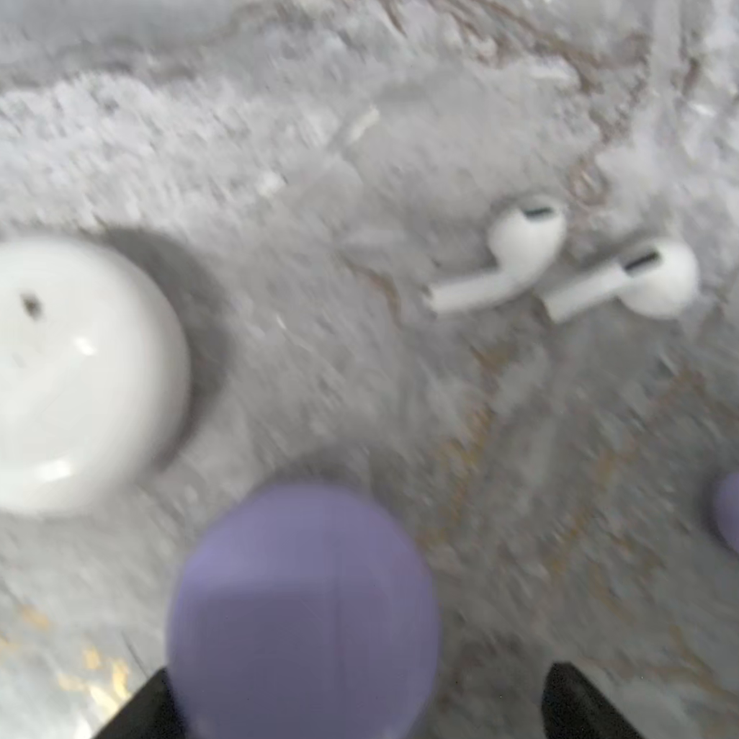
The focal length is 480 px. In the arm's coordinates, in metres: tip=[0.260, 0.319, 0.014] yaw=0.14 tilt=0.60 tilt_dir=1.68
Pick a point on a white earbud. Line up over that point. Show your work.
White earbud: pixel (529, 228)
Going straight down, the gripper lands at: (362, 695)
Gap right in the picture ≈ 0.034 m
Gap up in the picture ≈ 0.085 m
Picture right, in the arm's axes = (cos(yaw), sin(yaw)) = (cos(0.14), sin(0.14)) = (0.990, 0.140)
Picture up, in the arm's axes = (-sin(yaw), cos(yaw)) = (-0.140, 0.990)
Move = gap right × picture right + gap up × picture up = 0.034 × (0.990, 0.140) + 0.085 × (-0.140, 0.990) = (0.022, 0.089) m
New position = tip + move = (0.260, 0.319) + (0.022, 0.089) = (0.282, 0.408) m
Distance to move = √(0.022² + 0.089²) = 0.092 m
Lined up to begin with (within 0.02 m)? 0.092 ≥ 0.02, so no
